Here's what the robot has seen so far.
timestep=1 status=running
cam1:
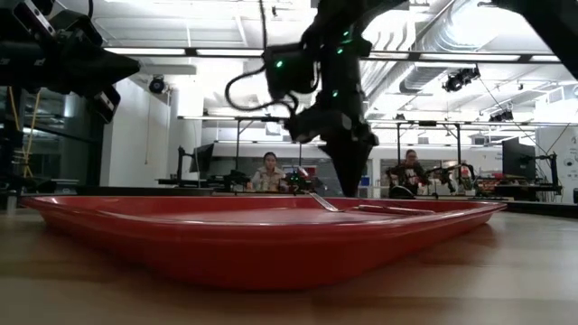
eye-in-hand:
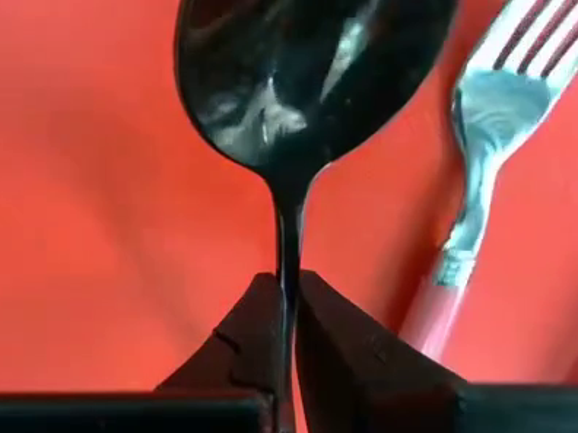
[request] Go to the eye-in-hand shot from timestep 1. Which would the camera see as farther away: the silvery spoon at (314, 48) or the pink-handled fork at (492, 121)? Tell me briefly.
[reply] The pink-handled fork.
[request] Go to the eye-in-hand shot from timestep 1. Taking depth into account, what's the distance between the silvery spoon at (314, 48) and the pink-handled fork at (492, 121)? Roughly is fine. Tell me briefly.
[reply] Straight line: 6 cm.
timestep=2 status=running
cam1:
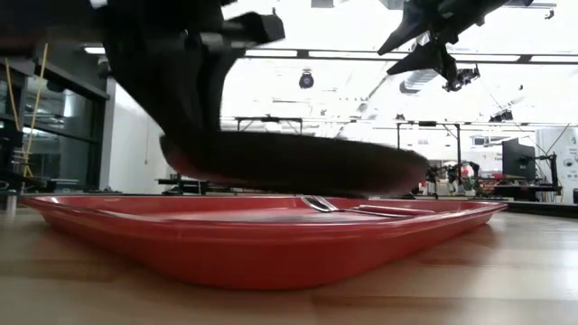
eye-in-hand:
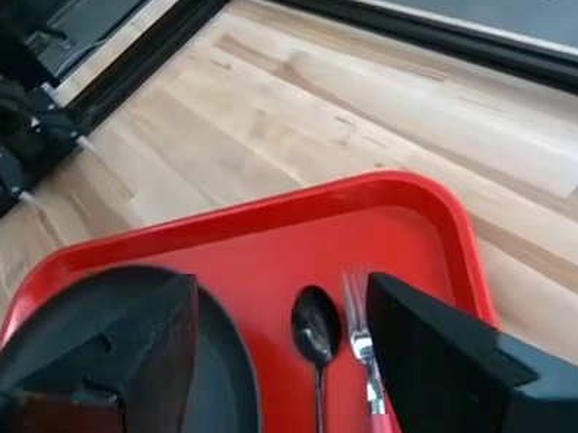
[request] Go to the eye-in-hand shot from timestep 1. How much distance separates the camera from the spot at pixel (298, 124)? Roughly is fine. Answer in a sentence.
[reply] The depth is 9 cm.
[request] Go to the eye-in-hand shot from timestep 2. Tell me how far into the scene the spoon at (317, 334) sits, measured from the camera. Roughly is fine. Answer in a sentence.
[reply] The spoon at (317, 334) sits about 35 cm away.
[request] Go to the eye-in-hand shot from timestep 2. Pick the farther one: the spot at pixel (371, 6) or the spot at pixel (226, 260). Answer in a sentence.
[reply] I'd go with the spot at pixel (371, 6).
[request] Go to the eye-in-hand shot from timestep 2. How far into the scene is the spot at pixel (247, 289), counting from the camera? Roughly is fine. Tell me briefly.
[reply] Maybe 41 cm.
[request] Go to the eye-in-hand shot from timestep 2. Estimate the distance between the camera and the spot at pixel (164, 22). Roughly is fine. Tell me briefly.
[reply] Maybe 69 cm.
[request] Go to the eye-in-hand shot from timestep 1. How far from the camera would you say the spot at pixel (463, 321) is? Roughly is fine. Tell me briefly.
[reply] 15 cm from the camera.
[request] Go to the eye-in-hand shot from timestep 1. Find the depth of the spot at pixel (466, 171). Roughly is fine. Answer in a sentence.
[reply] Its depth is about 13 cm.
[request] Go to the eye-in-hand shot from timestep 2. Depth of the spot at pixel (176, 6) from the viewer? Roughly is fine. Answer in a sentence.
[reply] I'd estimate 70 cm.
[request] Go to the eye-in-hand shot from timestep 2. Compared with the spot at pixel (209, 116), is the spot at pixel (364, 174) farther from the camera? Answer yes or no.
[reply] no
